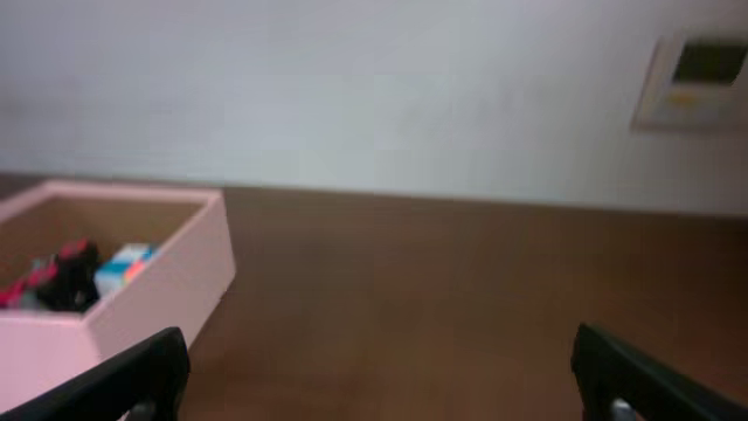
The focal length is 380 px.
[INFO] the box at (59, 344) side relative to gripper (left/right): left
